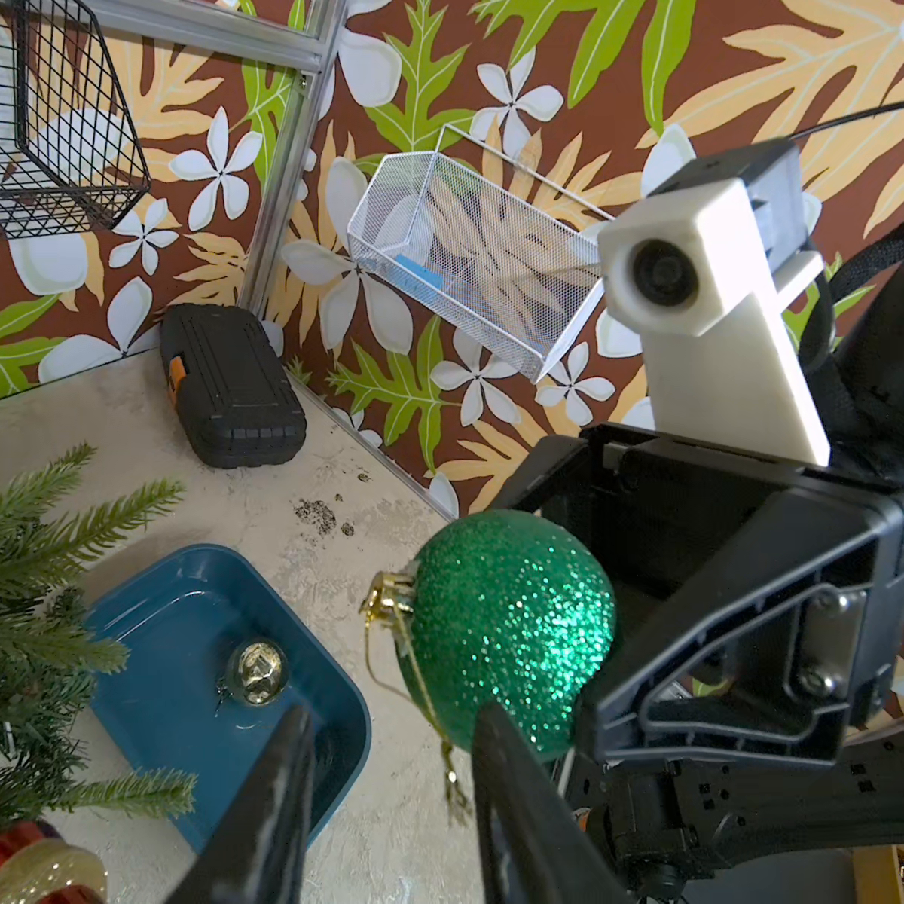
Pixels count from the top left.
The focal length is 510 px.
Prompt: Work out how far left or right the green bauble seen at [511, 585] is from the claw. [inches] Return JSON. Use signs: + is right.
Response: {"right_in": 1.0}

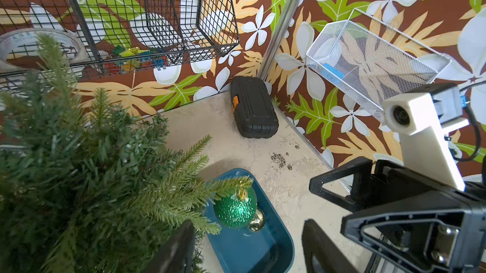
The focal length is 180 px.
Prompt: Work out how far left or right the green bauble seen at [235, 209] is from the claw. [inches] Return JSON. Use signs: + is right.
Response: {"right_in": -0.7}

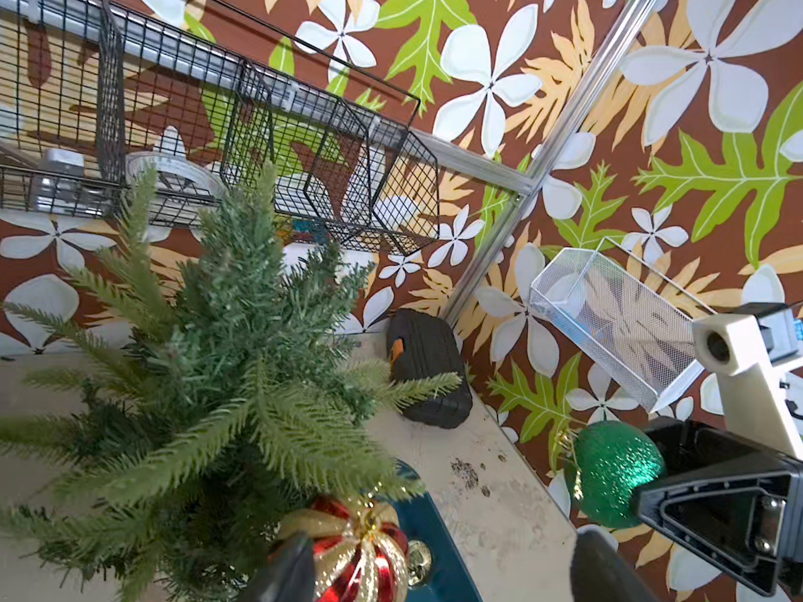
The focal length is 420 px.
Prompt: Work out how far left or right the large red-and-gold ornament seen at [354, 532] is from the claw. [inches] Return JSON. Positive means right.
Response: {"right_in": -1.7}

